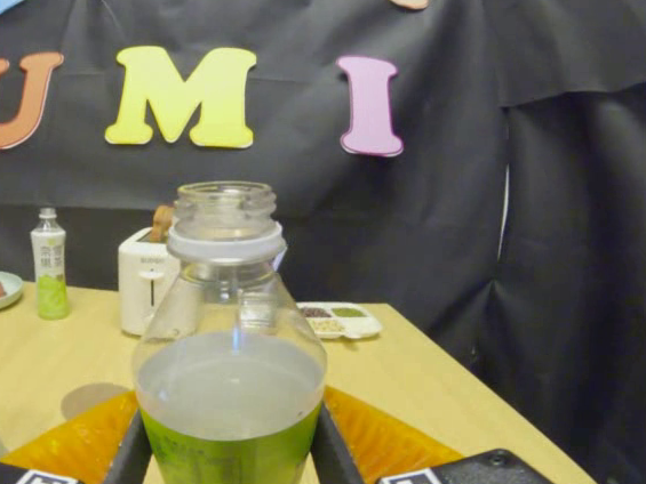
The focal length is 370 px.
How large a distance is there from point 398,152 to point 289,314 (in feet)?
2.674

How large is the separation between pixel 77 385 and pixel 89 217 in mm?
494

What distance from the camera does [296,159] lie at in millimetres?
786

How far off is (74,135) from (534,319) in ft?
3.964

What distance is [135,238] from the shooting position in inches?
21.21

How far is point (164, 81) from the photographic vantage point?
0.688 m

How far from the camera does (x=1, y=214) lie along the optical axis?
1.988 ft

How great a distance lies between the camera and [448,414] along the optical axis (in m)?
0.373

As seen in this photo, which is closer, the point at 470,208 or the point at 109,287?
the point at 109,287

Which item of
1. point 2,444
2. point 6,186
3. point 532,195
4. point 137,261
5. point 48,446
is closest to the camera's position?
point 48,446

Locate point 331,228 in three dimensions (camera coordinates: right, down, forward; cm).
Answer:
(1.9, -3.4, 82.9)

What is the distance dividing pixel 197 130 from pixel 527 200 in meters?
0.836

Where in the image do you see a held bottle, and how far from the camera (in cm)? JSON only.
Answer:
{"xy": [229, 396], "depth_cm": 8.5}

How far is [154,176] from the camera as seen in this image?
71.2 centimetres

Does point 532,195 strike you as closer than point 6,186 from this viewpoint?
No

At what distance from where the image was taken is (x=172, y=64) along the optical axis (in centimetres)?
68.6

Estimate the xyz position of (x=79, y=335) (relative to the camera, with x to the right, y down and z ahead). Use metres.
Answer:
(-0.358, 0.166, 0.450)

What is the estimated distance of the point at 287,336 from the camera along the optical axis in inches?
3.89
